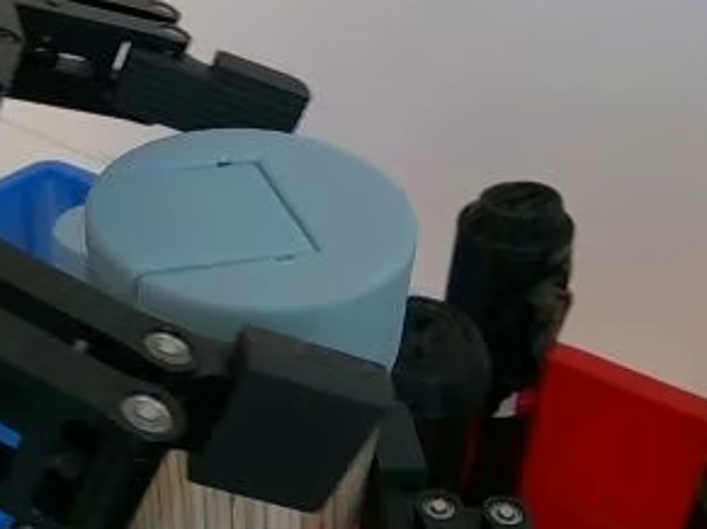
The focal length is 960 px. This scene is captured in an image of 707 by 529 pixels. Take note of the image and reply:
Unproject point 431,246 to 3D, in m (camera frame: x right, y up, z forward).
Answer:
(0.042, 0.011, 0.556)

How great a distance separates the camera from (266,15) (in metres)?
0.543

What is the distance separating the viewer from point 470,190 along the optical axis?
0.527 meters

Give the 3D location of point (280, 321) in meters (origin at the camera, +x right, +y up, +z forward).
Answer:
(-0.009, -0.007, 0.117)

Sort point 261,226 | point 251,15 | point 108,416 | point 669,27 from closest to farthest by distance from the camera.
point 108,416
point 261,226
point 669,27
point 251,15

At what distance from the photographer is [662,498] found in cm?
42.0

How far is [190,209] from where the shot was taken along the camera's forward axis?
5.04 inches

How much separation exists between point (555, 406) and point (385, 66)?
20.1 centimetres

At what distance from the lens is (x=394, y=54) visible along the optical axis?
0.513 meters

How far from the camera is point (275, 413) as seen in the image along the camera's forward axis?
4.13 inches

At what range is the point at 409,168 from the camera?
54.0 centimetres

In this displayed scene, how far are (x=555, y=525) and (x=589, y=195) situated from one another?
15.9 cm

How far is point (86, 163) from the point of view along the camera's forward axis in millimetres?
661

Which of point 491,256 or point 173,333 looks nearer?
point 173,333

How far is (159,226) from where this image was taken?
0.124m

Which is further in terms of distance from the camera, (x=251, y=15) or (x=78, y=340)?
(x=251, y=15)

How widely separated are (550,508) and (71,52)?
341 mm

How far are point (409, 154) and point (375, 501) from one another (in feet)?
1.302

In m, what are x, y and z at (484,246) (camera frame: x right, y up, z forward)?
(0.042, 0.007, 0.326)

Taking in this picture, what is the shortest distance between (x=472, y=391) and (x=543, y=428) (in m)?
0.202

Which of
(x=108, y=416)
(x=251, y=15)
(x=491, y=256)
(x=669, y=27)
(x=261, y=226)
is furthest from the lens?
(x=251, y=15)

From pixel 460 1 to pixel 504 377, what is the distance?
22.1 centimetres

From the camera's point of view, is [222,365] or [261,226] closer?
[222,365]
